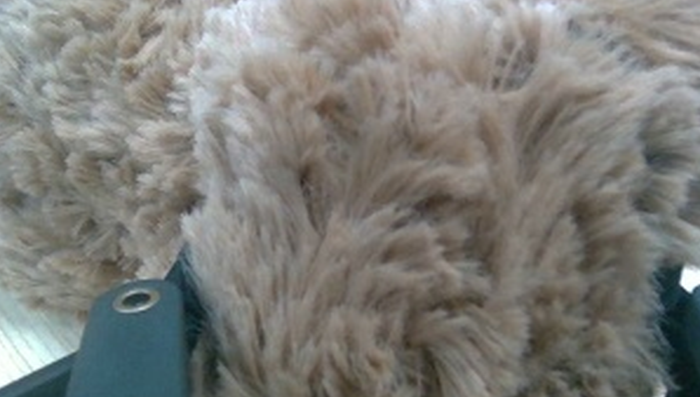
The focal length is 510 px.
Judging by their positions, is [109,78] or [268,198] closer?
[268,198]

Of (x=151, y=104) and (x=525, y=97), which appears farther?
(x=151, y=104)

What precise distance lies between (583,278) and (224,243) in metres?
0.05

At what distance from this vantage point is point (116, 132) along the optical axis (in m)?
0.11

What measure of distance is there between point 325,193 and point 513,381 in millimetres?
36

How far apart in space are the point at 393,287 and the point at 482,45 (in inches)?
1.44

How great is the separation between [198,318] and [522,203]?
0.165ft

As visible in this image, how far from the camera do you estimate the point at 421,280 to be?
0.07m

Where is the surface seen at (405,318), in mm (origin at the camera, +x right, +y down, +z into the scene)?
(8, 16, 70)

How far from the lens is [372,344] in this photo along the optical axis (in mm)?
69

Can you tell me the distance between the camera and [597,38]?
7.2cm

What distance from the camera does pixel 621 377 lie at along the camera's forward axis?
0.07 metres

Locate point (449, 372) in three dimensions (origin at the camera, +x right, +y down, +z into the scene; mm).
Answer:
(13, 23, 69)

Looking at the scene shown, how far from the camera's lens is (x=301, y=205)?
0.07m

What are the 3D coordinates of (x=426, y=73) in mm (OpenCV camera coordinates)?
(11, -18, 72)

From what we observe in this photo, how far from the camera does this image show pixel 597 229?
0.229ft

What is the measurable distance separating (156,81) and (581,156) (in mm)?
80

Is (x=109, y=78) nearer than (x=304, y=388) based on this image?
No

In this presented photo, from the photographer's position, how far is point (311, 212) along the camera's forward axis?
0.07 metres

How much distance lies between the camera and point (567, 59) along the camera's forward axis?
7.0cm
